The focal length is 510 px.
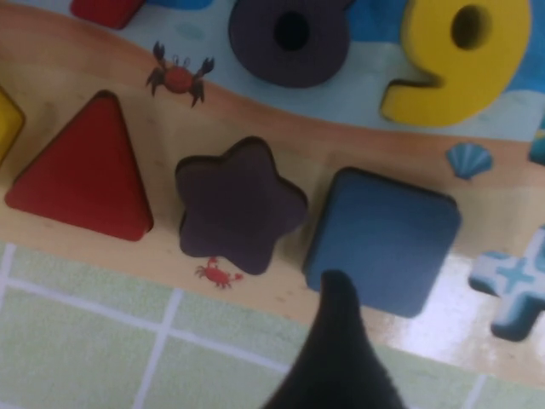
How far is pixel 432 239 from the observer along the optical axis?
134 mm

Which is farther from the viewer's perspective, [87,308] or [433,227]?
[87,308]

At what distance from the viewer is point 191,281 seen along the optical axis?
14.5 cm

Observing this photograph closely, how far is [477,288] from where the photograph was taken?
0.145 metres

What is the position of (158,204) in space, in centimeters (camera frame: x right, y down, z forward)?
(-2.8, -0.1, 13.6)

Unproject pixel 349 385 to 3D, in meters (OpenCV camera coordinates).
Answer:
(0.011, 0.023, 0.069)

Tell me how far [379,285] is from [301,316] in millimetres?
26

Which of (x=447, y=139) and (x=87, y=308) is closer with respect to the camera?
(x=447, y=139)

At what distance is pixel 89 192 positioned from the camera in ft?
0.420

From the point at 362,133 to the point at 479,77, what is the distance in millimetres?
29

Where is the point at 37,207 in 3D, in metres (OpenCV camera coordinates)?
(-0.057, -0.001, 0.129)

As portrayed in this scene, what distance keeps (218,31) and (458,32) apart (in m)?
0.056

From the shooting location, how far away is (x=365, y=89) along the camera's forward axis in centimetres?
12.7

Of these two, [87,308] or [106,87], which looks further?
[87,308]

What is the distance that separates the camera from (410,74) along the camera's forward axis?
4.88 inches

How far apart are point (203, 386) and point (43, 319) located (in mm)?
53

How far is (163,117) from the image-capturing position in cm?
12.9

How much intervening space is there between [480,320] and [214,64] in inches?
4.04

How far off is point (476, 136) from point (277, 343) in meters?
0.082

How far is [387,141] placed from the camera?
13.0cm

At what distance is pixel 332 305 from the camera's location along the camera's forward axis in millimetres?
98
